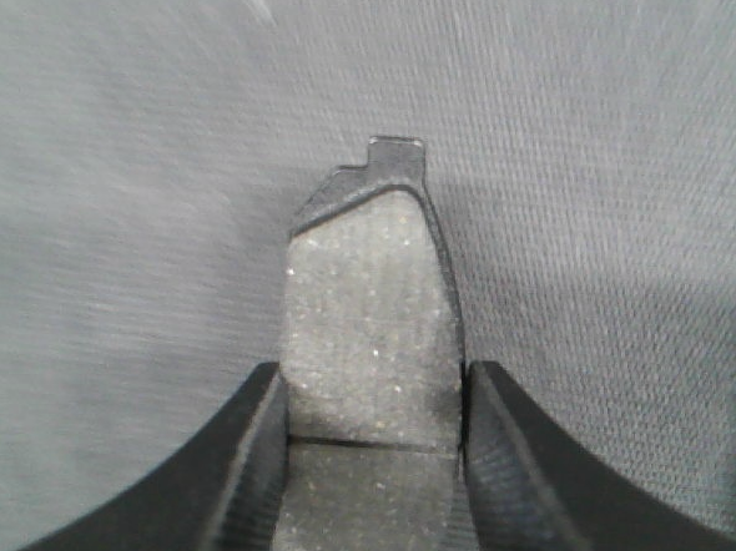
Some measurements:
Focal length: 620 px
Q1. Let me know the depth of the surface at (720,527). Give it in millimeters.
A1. 151 mm

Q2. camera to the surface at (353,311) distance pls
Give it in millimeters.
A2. 115 mm

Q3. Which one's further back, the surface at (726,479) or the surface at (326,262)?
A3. The surface at (726,479)

